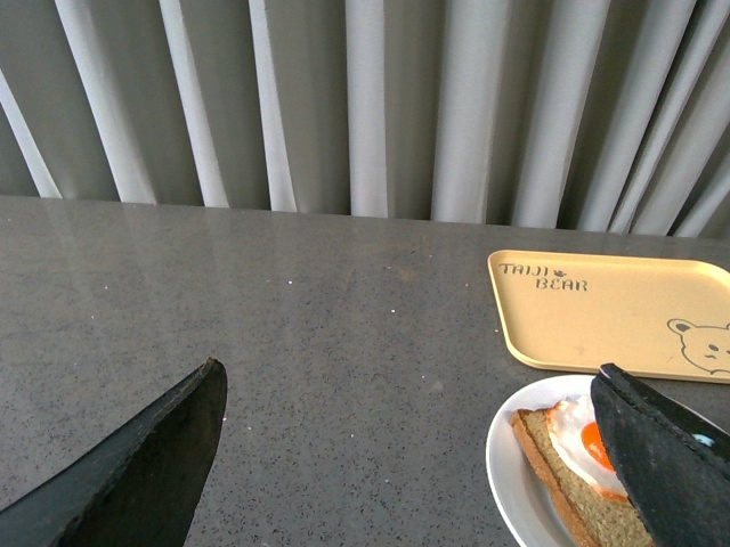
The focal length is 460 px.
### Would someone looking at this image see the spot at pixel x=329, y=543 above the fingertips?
no

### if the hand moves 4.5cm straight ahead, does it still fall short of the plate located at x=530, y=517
yes

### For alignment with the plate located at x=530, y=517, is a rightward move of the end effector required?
yes

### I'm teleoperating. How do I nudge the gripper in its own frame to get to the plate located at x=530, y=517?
10.0cm right, 21.3cm down and 9.9cm forward

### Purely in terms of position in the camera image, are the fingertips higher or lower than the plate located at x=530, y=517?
higher

